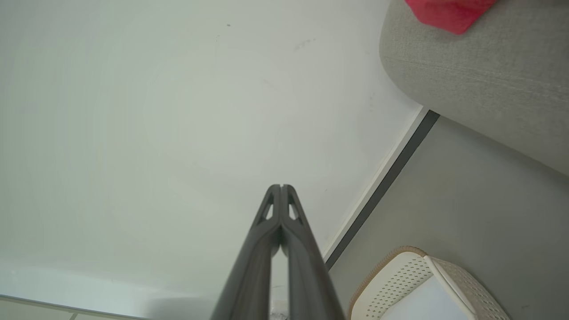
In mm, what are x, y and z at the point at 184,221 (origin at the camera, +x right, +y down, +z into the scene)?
(-334, 153, 735)

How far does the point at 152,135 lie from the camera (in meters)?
0.570

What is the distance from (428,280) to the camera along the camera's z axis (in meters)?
0.466

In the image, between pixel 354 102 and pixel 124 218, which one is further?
pixel 124 218

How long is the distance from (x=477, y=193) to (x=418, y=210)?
152 mm

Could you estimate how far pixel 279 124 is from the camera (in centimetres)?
58.0

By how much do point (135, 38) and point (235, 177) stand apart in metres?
0.398

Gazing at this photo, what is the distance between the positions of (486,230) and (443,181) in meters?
0.154

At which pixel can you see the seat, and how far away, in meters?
(479,75), 0.198 meters

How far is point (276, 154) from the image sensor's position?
62.6 cm

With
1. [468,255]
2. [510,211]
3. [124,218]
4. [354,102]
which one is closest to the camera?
[510,211]

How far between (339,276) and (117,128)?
878mm

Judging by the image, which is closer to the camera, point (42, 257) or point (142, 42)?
point (142, 42)

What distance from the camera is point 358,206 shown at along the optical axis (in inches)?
29.17

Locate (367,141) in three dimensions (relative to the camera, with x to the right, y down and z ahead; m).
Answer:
(0.243, -0.101, 0.627)

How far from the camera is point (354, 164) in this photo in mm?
663

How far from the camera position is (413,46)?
0.279 meters

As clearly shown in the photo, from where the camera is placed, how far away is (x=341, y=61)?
0.509m
